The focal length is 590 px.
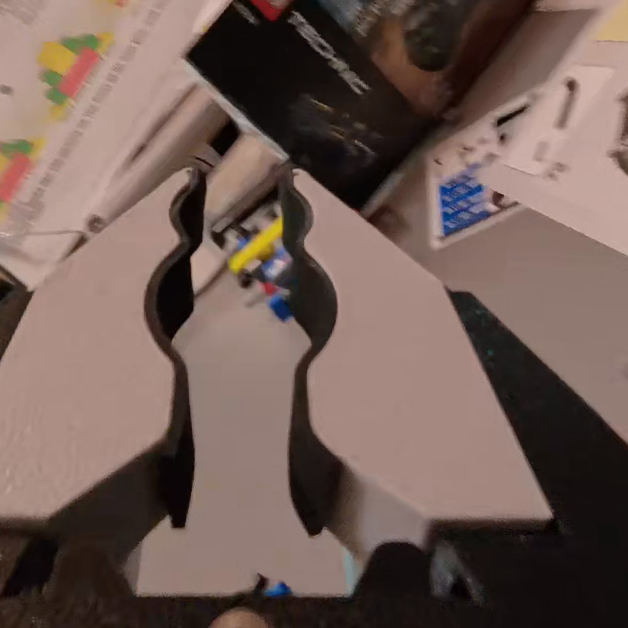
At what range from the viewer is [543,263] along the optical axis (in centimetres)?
24.7

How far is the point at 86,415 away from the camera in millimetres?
74

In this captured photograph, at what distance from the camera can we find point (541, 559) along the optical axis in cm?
6.7

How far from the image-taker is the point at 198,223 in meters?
0.12

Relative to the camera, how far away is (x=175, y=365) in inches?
3.23

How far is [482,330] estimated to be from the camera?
0.306 ft
